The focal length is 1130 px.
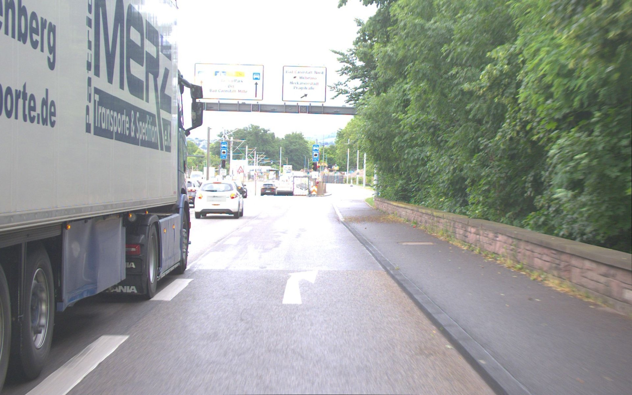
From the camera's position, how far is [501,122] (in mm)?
24723

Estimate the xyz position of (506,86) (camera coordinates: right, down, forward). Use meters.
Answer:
(3.54, -1.95, 20.77)

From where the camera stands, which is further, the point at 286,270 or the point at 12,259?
the point at 286,270

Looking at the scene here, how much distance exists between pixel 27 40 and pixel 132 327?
466 cm

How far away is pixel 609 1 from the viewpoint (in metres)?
10.7

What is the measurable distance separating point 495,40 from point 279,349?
1608 cm

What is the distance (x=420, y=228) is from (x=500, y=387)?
2325cm

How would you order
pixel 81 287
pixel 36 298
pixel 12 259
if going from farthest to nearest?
1. pixel 81 287
2. pixel 36 298
3. pixel 12 259

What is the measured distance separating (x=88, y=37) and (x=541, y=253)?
9.25 m

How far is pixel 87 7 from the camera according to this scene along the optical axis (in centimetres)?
931

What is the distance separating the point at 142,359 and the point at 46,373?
3.02 ft

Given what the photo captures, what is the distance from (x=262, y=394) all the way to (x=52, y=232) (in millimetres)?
1920

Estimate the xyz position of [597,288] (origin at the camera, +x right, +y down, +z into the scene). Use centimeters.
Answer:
(338, 112, 1345)

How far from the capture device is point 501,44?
24499 millimetres

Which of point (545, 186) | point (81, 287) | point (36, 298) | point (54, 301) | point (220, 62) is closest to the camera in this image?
point (36, 298)

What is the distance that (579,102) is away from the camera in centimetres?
1702

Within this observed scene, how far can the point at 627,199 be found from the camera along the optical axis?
16.4 metres

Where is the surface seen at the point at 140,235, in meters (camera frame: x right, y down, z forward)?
(-1.98, 0.48, 12.90)

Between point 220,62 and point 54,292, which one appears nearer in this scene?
point 54,292

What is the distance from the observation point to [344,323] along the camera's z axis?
11.9m

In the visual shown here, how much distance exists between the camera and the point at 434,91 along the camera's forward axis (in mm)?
28217

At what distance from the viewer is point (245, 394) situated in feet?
26.0

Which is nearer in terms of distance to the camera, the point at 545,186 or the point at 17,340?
the point at 17,340
